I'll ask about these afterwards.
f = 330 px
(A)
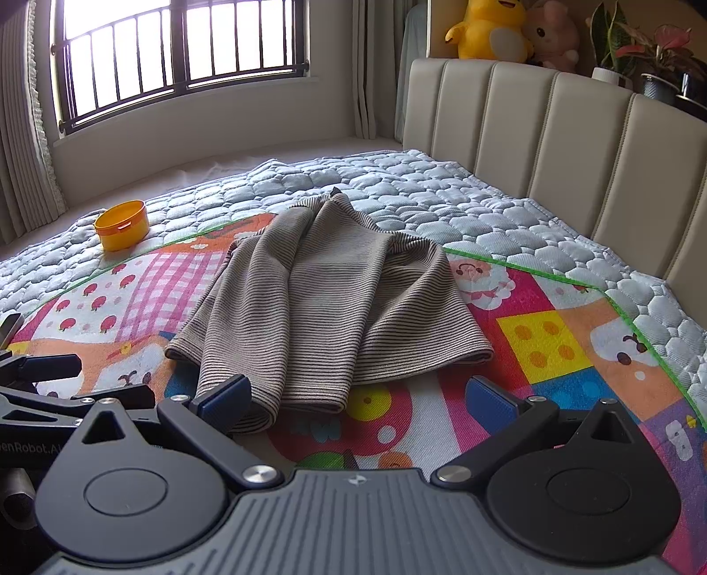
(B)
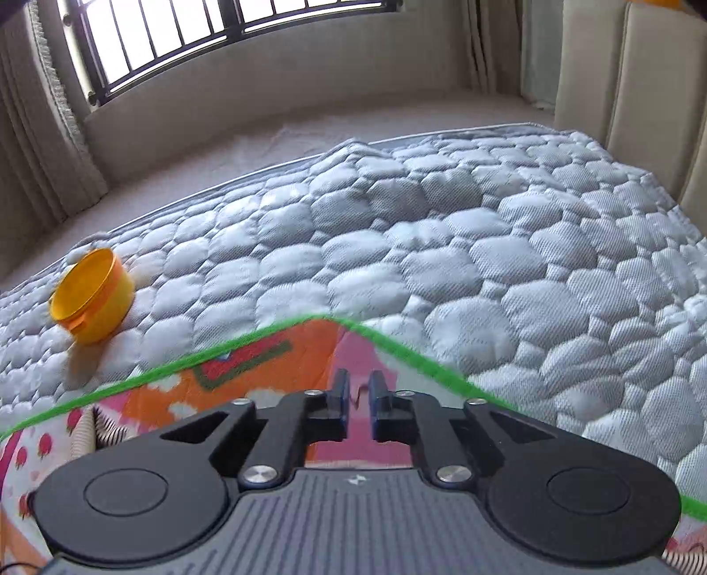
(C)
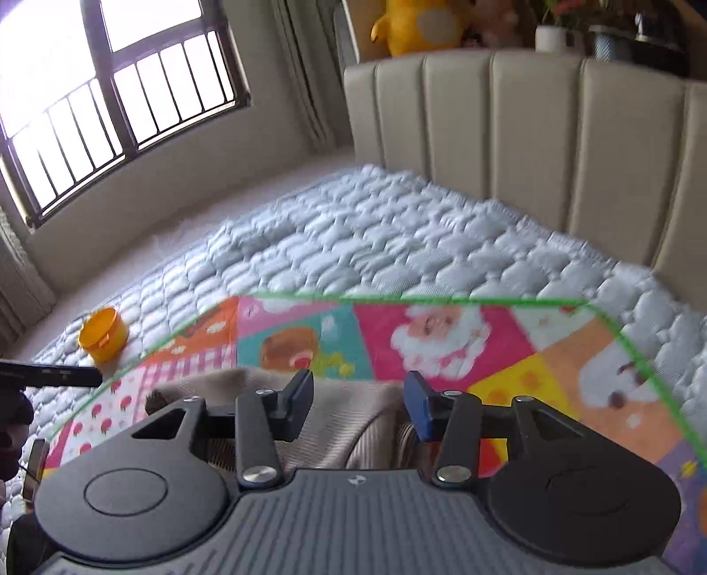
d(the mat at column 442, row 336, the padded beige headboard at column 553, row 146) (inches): 15.4
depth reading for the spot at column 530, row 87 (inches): 16.9
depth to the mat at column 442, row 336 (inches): 16.5
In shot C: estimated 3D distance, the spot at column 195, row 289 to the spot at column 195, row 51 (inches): 55.8
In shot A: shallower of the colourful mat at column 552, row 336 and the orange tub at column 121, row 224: colourful mat
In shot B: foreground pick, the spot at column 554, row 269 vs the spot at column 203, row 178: spot at column 554, row 269
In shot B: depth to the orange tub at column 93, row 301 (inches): 11.0
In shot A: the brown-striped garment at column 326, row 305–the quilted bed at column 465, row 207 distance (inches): 16.3
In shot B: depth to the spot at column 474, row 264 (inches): 11.7
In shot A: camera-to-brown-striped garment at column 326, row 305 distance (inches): 14.2
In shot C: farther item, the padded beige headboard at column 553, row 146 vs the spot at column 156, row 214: spot at column 156, row 214
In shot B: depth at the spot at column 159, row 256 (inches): 15.5
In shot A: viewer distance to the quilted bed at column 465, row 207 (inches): 24.7
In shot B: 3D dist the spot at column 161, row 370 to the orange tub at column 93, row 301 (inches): 5.3
